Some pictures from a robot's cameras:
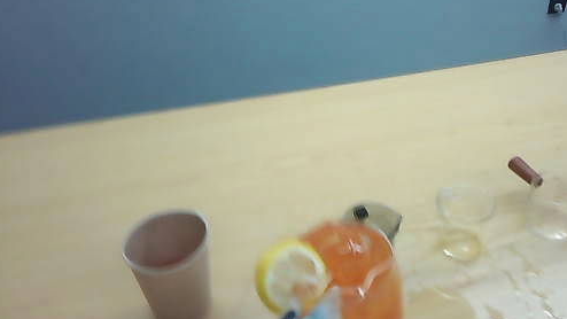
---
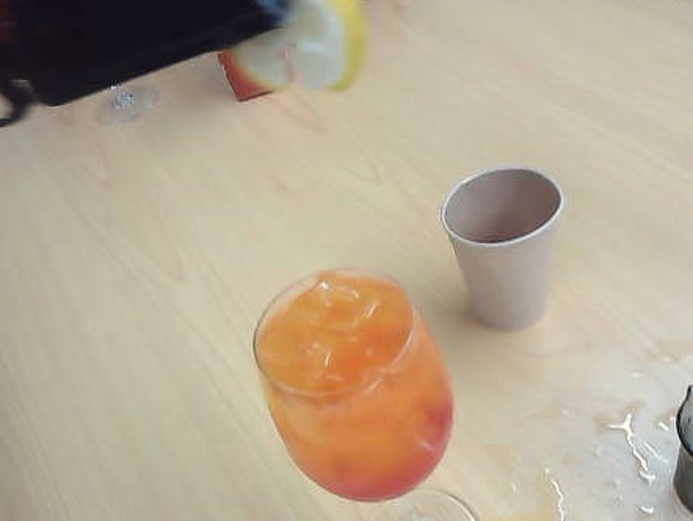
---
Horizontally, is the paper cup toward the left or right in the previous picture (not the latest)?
Left.
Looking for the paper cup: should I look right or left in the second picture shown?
Right.
